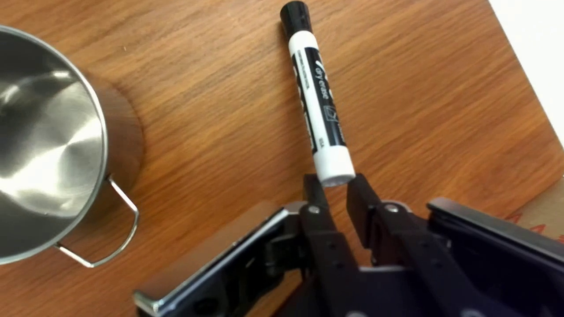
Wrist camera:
Q: Would you say point (357, 208) or the slim black-and-white plastic dry-erase marker at (319, 92) is farther from the camera?
A: slim black-and-white plastic dry-erase marker at (319, 92)
Q: Could you tell me how far apart point (524, 169) and the slim black-and-white plastic dry-erase marker at (319, 92) really are, in inches?
A: 7.2
Q: Give the depth of point (403, 38) relative to the camera. Answer in inches.
A: 8.9
Q: How distant is point (403, 38) from point (357, 208), in inches?
A: 5.8
